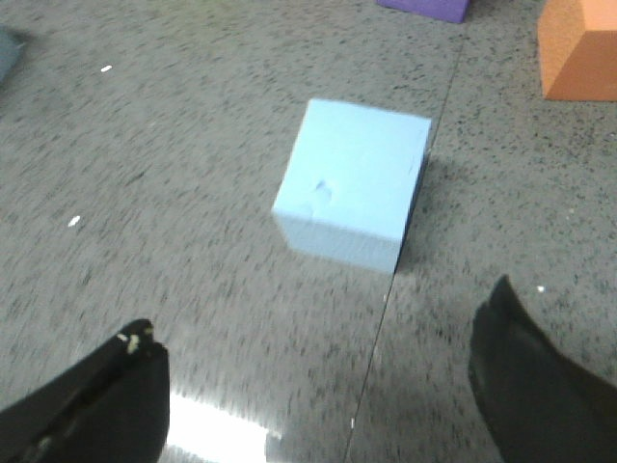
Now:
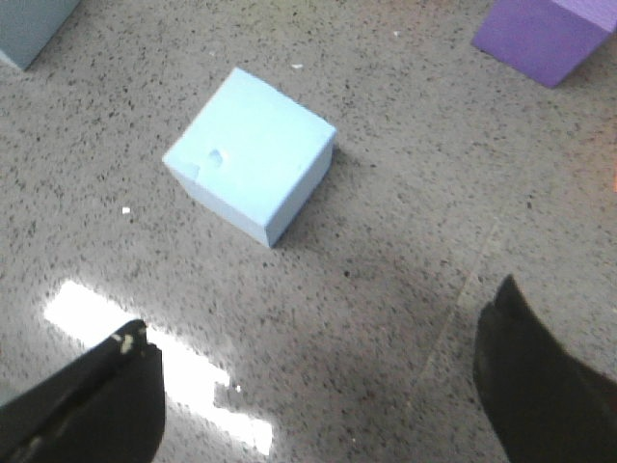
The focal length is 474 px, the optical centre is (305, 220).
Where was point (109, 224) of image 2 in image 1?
[60, 236]
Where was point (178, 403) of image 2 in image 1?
hidden
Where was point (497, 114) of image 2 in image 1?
[412, 57]
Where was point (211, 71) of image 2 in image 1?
[138, 84]
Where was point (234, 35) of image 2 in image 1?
[155, 48]
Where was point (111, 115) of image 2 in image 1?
[52, 141]
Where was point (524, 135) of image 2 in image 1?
[442, 69]
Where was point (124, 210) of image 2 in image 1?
[73, 221]
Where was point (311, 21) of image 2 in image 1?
[223, 21]
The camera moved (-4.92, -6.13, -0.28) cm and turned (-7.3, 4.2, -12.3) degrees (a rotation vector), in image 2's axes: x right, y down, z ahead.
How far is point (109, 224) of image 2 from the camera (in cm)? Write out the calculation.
In image 1: (60, 236)
Lens distortion: small
With the camera's turn undone = (60, 236) rotated by (7.3, -4.2, 12.3) degrees = (20, 116)
Parallax in y = 116 - 224 = -108 px
Pixels from centre = 116 - 220 = -104 px
Depth = (focal length · move down - pixels from centre · move ahead) / parallax = (474 · (-6.13) - (-104) · (-0.28)) / (-108) = (-2905.62 - 29.12) / (-108) = -2934.74 / (-108) = 27.2 cm
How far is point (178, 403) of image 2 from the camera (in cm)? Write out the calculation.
In image 1: hidden, so can't triangulate
Depth ≈ 25.1 cm
